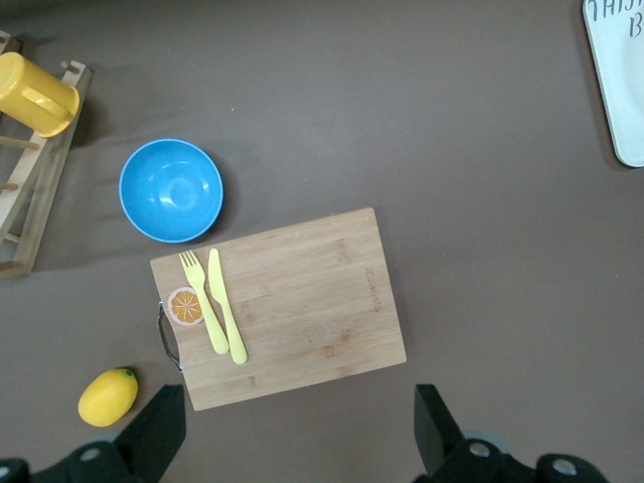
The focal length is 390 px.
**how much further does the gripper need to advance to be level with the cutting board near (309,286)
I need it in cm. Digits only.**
40

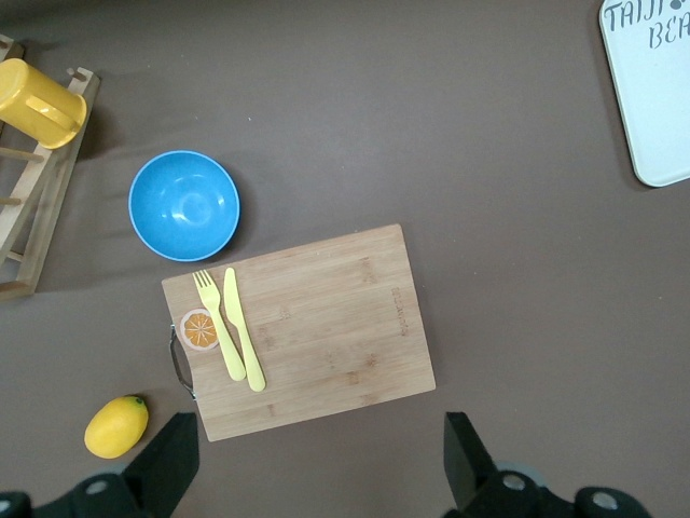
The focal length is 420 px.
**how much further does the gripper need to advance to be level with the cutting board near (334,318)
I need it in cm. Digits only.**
40

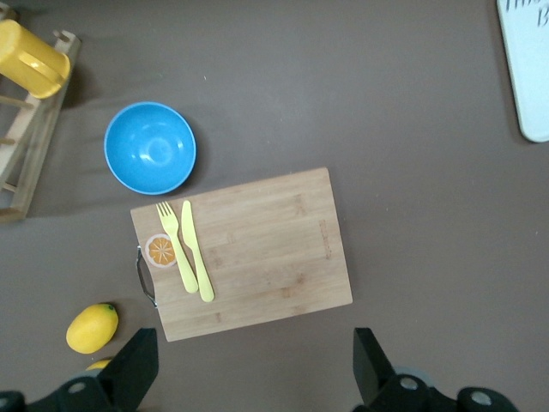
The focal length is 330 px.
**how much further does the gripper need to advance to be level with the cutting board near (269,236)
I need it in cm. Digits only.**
39

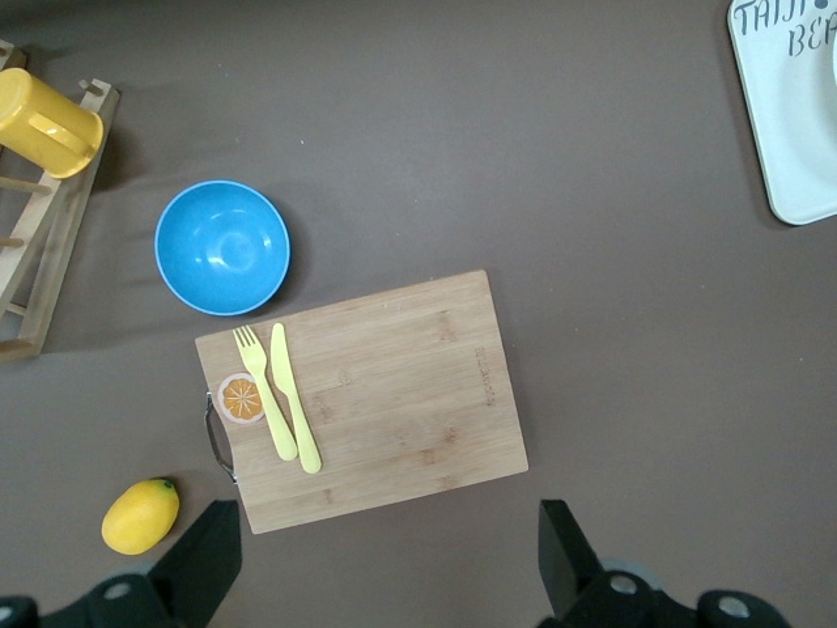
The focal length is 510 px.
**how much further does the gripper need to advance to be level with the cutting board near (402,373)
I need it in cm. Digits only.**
40

